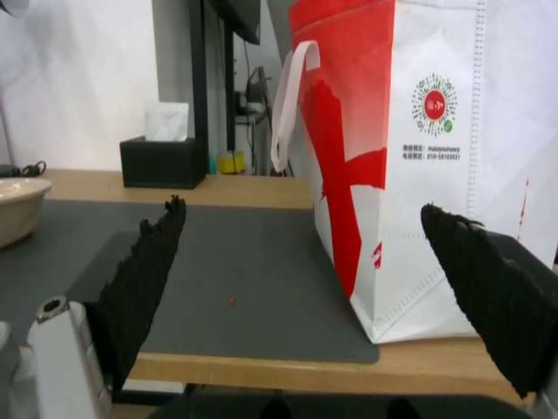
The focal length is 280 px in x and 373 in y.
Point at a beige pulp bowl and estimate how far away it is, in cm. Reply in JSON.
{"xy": [22, 195], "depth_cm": 46.5}
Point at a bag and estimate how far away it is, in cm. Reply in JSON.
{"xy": [427, 99], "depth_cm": 27.8}
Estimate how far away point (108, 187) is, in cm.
78.2
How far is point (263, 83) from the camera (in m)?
2.72
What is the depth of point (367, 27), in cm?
28.2
